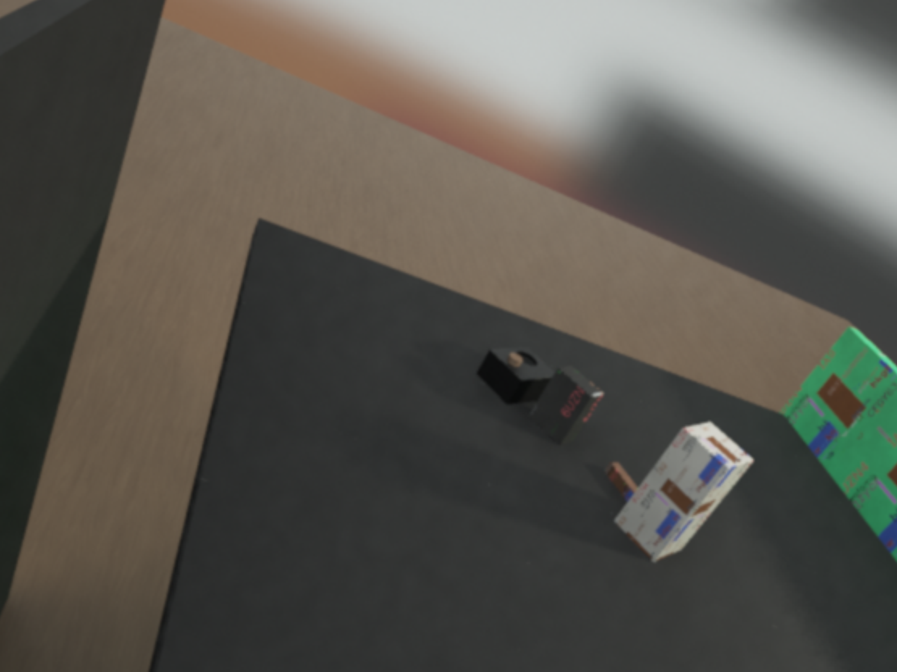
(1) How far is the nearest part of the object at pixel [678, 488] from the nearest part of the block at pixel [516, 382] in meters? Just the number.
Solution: 0.189
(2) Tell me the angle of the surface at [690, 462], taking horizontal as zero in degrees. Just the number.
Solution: 90
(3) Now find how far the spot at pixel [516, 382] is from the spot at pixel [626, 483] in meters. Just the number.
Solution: 0.169
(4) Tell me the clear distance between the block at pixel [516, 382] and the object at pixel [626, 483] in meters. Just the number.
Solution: 0.125
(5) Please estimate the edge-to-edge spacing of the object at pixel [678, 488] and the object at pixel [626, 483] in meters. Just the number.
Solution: 0.007
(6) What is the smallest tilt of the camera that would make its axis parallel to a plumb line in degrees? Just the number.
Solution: 65
